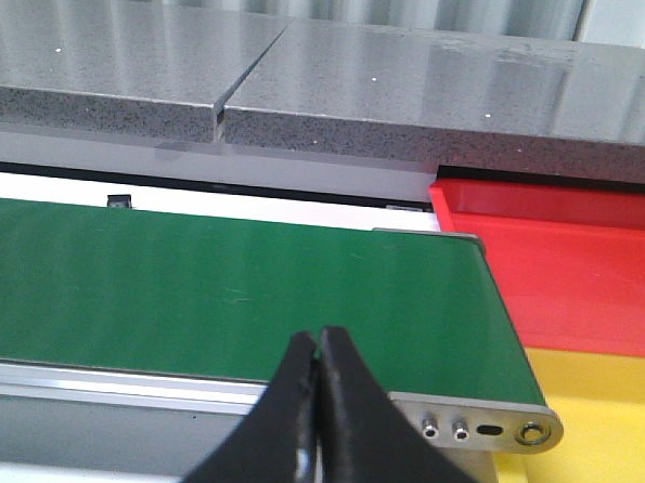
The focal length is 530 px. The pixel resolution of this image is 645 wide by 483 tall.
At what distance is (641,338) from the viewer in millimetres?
406

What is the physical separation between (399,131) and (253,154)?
0.151 m

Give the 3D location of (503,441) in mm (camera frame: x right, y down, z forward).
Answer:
(83, 92, 251)

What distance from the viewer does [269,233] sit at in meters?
0.361

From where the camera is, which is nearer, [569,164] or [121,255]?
[121,255]

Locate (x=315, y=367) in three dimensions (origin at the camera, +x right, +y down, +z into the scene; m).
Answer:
(-0.001, 0.022, 0.095)

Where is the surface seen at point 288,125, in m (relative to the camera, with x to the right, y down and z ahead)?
(-0.033, -0.113, 0.513)

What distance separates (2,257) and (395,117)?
355 mm

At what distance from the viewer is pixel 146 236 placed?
1.135 ft

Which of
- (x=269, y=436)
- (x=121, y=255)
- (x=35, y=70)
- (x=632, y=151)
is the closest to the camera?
(x=269, y=436)

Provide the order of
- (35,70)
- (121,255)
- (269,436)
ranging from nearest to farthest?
1. (269,436)
2. (121,255)
3. (35,70)

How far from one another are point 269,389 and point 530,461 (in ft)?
0.887

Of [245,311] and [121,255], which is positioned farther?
[121,255]

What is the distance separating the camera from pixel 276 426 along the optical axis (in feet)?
0.253

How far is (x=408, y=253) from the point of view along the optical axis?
13.93 inches

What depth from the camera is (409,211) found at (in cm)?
56.0

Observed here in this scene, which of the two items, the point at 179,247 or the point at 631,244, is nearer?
the point at 179,247

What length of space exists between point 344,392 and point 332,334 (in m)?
0.025

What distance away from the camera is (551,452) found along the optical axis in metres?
0.311

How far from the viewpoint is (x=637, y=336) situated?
1.338ft

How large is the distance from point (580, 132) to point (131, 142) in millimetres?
441

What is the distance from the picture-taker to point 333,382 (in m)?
0.090

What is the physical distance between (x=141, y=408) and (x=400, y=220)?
345 mm
